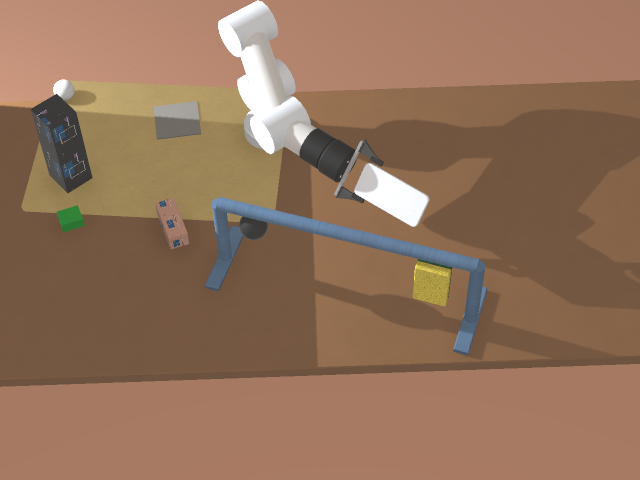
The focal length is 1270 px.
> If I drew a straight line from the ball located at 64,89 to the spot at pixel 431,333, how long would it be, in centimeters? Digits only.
101
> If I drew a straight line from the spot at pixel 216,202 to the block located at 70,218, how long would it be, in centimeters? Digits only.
37
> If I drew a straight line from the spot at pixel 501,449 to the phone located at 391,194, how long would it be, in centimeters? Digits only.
88
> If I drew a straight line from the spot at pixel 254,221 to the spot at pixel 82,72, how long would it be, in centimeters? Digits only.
160
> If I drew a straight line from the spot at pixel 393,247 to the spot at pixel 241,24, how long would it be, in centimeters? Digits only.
57
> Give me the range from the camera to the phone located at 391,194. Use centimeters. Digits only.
247
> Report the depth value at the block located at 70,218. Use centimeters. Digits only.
262
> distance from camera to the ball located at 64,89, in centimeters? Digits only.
282
